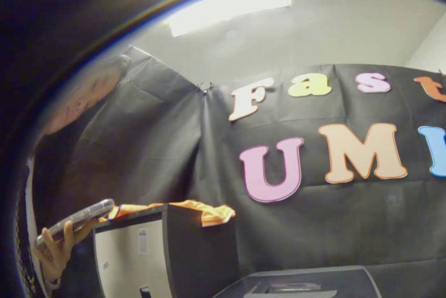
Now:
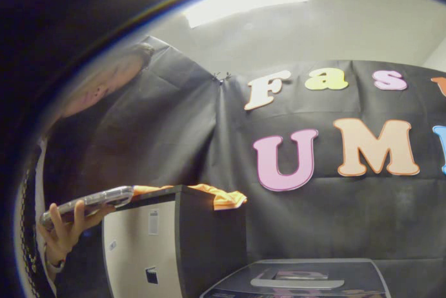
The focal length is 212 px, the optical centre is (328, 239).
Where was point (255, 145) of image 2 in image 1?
[242, 156]
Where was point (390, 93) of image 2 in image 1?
[374, 96]
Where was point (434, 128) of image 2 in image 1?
[419, 129]
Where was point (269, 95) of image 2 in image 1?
[253, 105]
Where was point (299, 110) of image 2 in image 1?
[283, 119]
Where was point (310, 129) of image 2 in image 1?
[296, 137]
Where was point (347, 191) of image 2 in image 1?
[336, 198]
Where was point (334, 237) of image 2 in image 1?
[326, 245]
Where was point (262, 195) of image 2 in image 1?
[251, 207]
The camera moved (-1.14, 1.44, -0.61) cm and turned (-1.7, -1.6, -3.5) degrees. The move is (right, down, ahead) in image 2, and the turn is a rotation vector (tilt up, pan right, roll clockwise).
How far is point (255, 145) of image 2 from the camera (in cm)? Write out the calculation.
Match in image 1: (242, 156)
Lens distortion: too large to triangulate
Depth by eye ≈ 87.3 cm
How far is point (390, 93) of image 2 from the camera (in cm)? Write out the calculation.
Match in image 1: (374, 96)
Lens distortion: too large to triangulate
Depth by eye ≈ 79.2 cm
